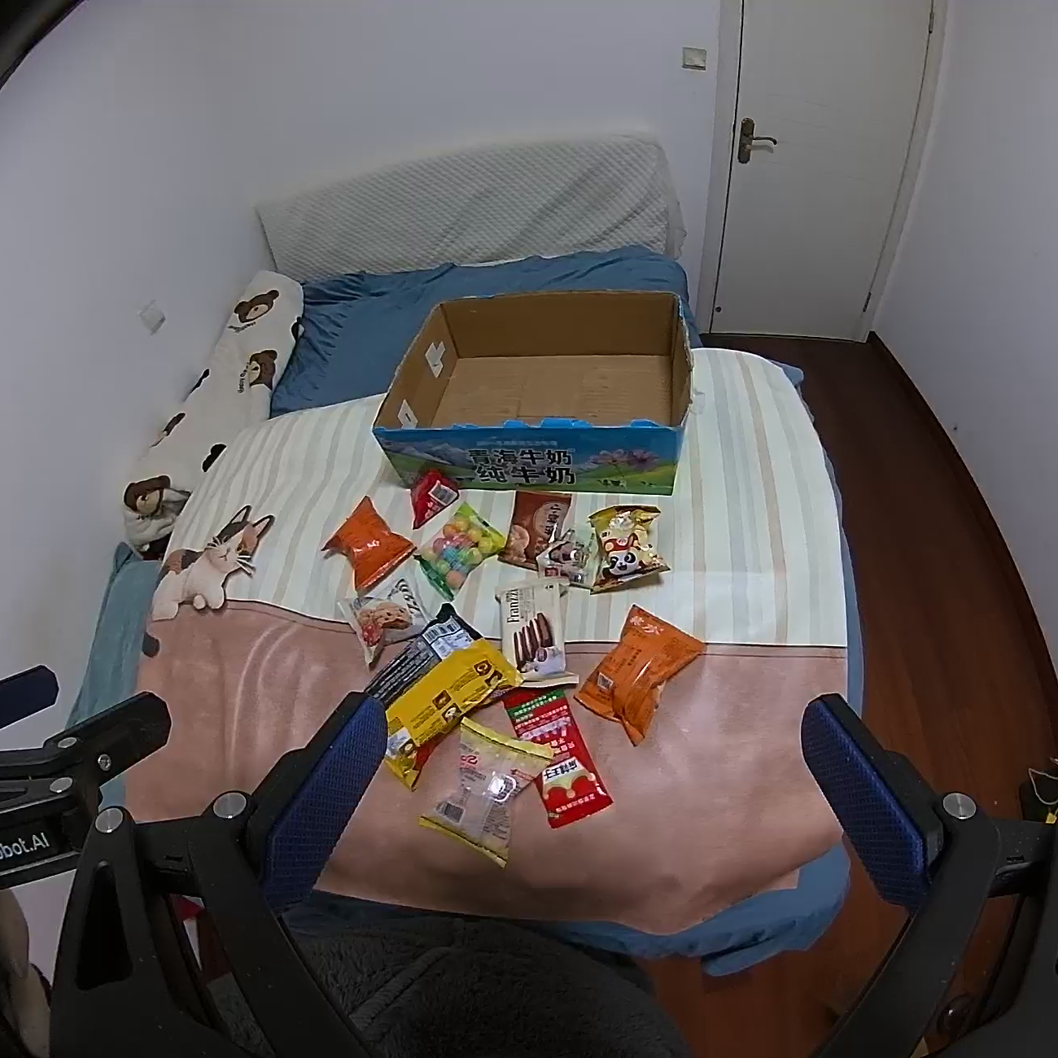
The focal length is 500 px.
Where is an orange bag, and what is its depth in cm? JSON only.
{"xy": [638, 672], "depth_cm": 44.9}
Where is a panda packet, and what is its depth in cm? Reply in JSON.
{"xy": [626, 548], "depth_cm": 50.6}
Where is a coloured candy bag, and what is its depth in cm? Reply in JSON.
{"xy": [461, 548], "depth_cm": 53.3}
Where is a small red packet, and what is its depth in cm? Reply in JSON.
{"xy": [432, 497], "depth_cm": 56.5}
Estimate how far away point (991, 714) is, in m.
1.103
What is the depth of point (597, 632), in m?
0.479
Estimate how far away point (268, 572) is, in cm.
52.2
